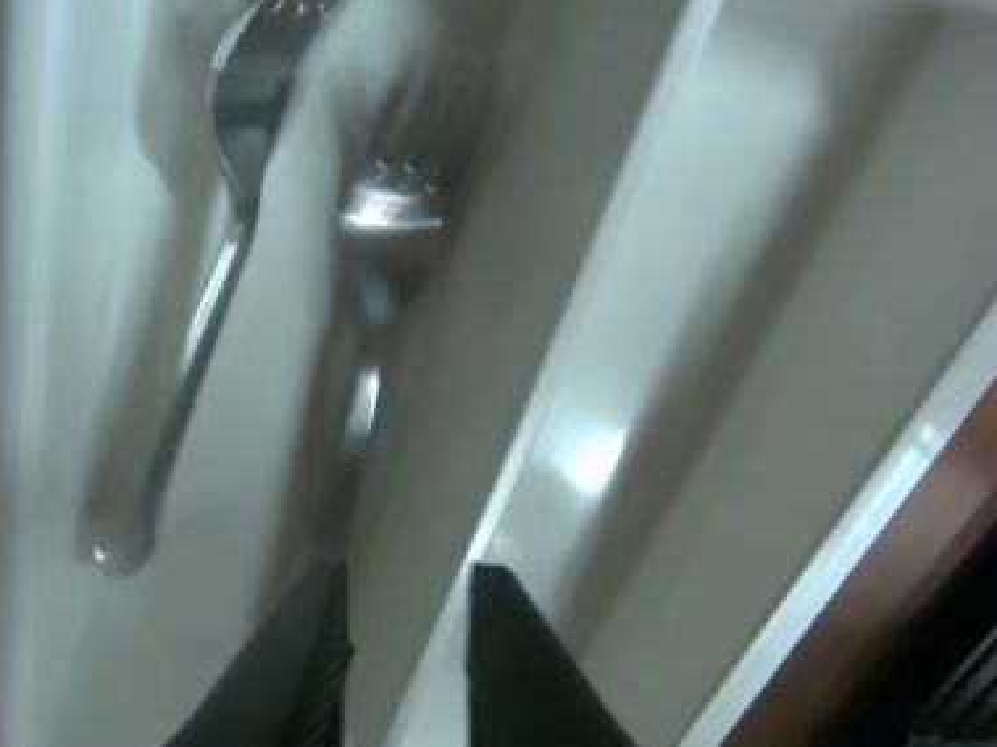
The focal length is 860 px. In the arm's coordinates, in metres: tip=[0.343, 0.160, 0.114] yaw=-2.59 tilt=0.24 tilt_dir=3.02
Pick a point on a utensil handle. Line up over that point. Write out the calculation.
Utensil handle: at (124, 501)
Going straight down, the gripper lands at: (306, 159)
Gap right in the picture ≈ -0.056 m
Gap up in the picture ≈ -0.101 m
Picture right, in the arm's axes = (cos(yaw), sin(yaw)) = (cos(-2.59), sin(-2.59)) = (-0.852, -0.524)
Picture up, in the arm's axes = (-sin(yaw), cos(yaw)) = (0.524, -0.852)
Move = gap right · picture right + gap up · picture up = -0.056 · (-0.852, -0.524) + (-0.101) · (0.524, -0.852) = (-0.005, 0.115) m
Goal = tip + move = (0.343, 0.160) + (-0.005, 0.115) = (0.338, 0.275) m
Distance to move = √((-0.005)² + 0.115²) = 0.115 m
Lined up to begin with (within 0.02 m)? 0.115 ≥ 0.02, so no
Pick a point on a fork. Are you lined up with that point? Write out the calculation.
Fork: at (269, 38)
Going straight down, the gripper lands at: (306, 159)
Gap right in the picture ≈ -0.006 m
Gap up in the picture ≈ 0.027 m
Picture right, in the arm's axes = (cos(yaw), sin(yaw)) = (cos(-2.59), sin(-2.59)) = (-0.852, -0.524)
Picture up, in the arm's axes = (-sin(yaw), cos(yaw)) = (0.524, -0.852)
Move = gap right · picture right + gap up · picture up = -0.006 · (-0.852, -0.524) + 0.027 · (0.524, -0.852) = (0.019, -0.020) m
Goal = tip + move = (0.343, 0.160) + (0.019, -0.020) = (0.362, 0.140) m
Distance to move = √(0.019² + (-0.020)²) = 0.028 m
Lined up (within 0.02 m)? 0.028 ≥ 0.02, so no
